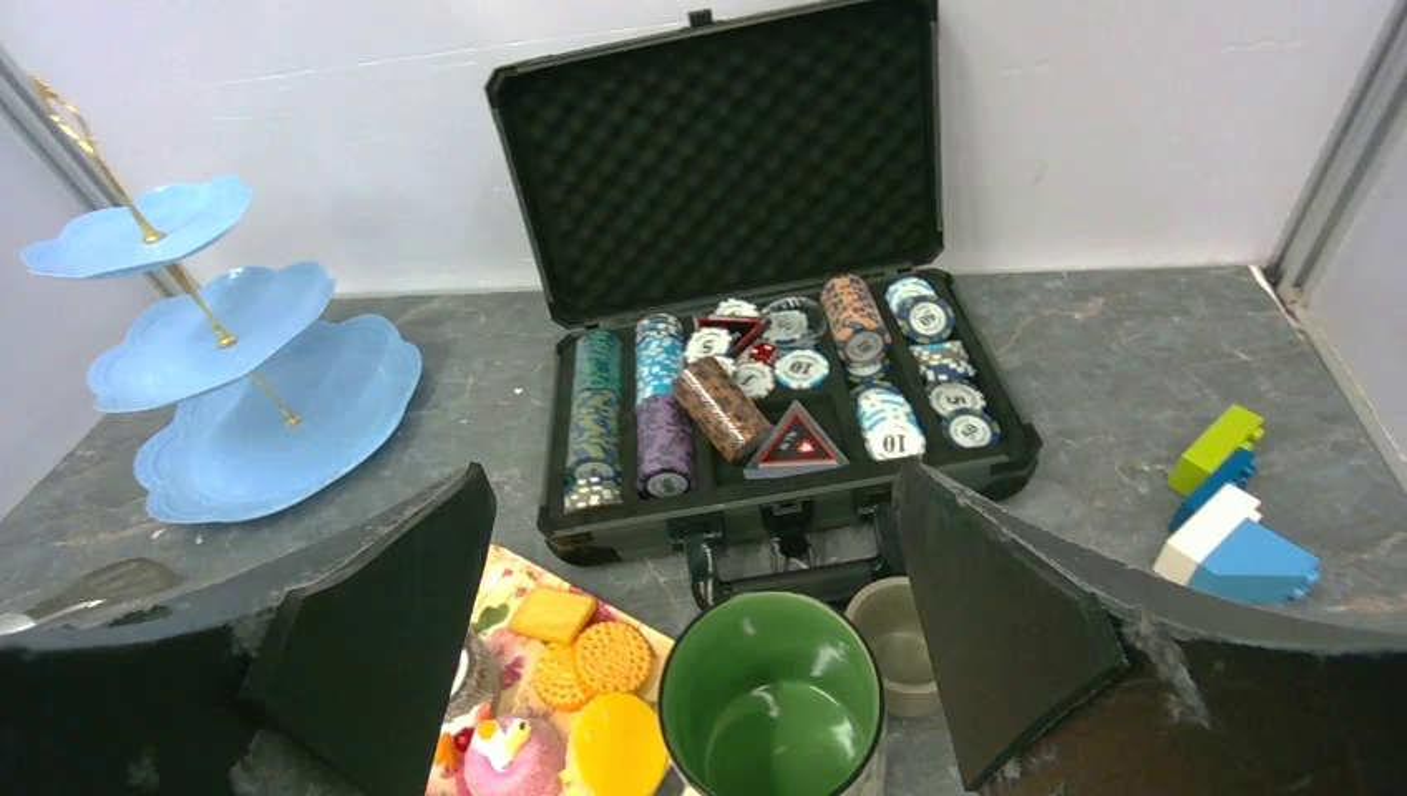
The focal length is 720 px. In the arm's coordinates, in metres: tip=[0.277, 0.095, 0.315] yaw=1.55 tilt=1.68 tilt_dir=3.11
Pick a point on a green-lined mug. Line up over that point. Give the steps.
Green-lined mug: at (769, 684)
Spot straight below the gripper: below the image
Error right in the image ≈ -0.010 m
Error up in the image ≈ 0.085 m
Image right, in the arm's axes = (cos(yaw), sin(yaw)) = (cos(1.55), sin(1.55)) = (0.021, 1.000)
Image up, in the arm's axes = (-sin(yaw), cos(yaw)) = (-1.000, 0.021)
Move = error right × image right + error up × image up = -0.010 × (0.021, 1.000) + 0.085 × (-1.000, 0.021) = (-0.085, -0.008) m
Target = tip + move = (0.277, 0.095) + (-0.085, -0.008) = (0.192, 0.087) m
Distance to move = √((-0.085)² + (-0.008)²) = 0.085 m
Already lined up (within 0.02 m)? 0.085 ≥ 0.02, so no
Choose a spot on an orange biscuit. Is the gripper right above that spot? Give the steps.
Orange biscuit: at (613, 650)
Spot straight below the gripper: below the image
Error right in the image ≈ -0.102 m
Error up in the image ≈ 0.107 m
Image right, in the arm's axes = (cos(yaw), sin(yaw)) = (cos(1.55), sin(1.55)) = (0.021, 1.000)
Image up, in the arm's axes = (-sin(yaw), cos(yaw)) = (-1.000, 0.021)
Move = error right × image right + error up × image up = -0.102 × (0.021, 1.000) + 0.107 × (-1.000, 0.021) = (-0.109, -0.100) m
Target = tip + move = (0.277, 0.095) + (-0.109, -0.100) = (0.168, -0.005) m
Distance to move = √((-0.109)² + (-0.100)²) = 0.148 m
Lined up (within 0.02 m)? 0.148 ≥ 0.02, so no
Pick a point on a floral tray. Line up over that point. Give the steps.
Floral tray: at (510, 572)
Spot straight below the gripper: below the image
Error right in the image ≈ -0.189 m
Error up in the image ≈ 0.180 m
Image right, in the arm's axes = (cos(yaw), sin(yaw)) = (cos(1.55), sin(1.55)) = (0.021, 1.000)
Image up, in the arm's axes = (-sin(yaw), cos(yaw)) = (-1.000, 0.021)
Move = error right × image right + error up × image up = -0.189 × (0.021, 1.000) + 0.180 × (-1.000, 0.021) = (-0.184, -0.185) m
Target = tip + move = (0.277, 0.095) + (-0.184, -0.185) = (0.093, -0.090) m
Distance to move = √((-0.184)² + (-0.185)²) = 0.261 m
Already lined up (within 0.02 m)? 0.261 ≥ 0.02, so no
